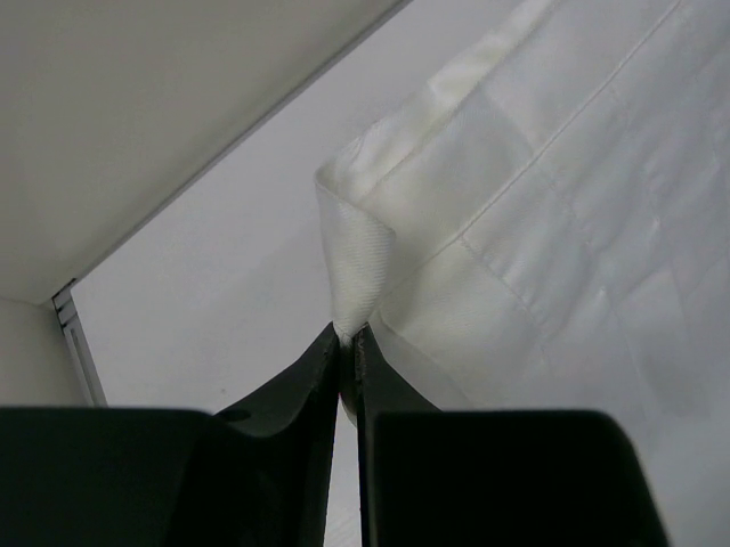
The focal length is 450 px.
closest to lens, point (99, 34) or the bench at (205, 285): point (99, 34)
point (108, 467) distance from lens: 31 mm
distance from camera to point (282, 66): 595 mm
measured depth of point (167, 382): 555 mm
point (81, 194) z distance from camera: 571 mm
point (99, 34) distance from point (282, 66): 219 mm
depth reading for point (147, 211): 648 mm
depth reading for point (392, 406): 81 mm
